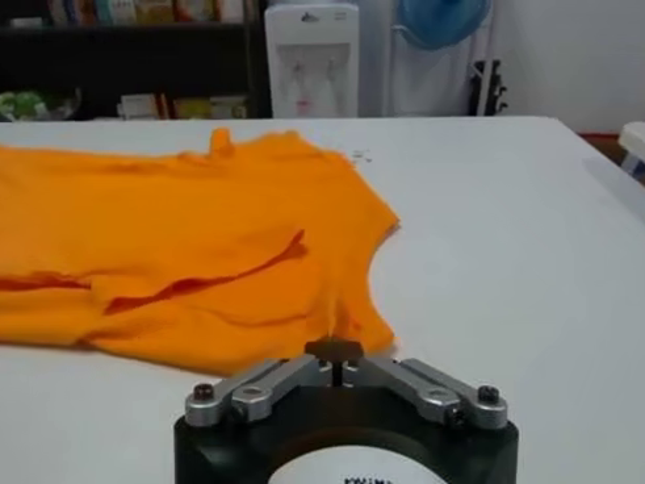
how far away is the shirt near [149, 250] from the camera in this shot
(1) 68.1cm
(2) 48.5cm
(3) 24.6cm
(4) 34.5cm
(4)
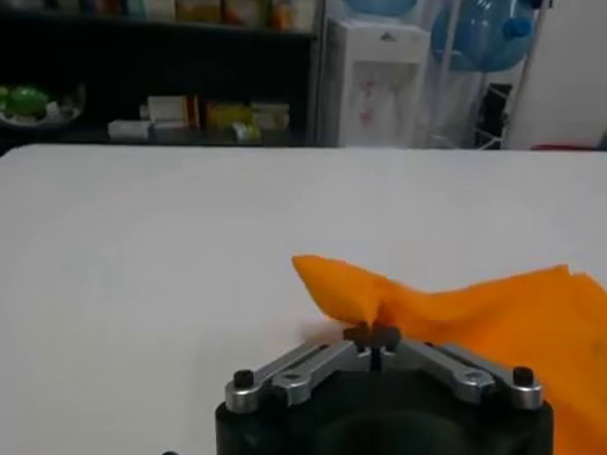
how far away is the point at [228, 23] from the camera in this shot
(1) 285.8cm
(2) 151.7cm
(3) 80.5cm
(2)
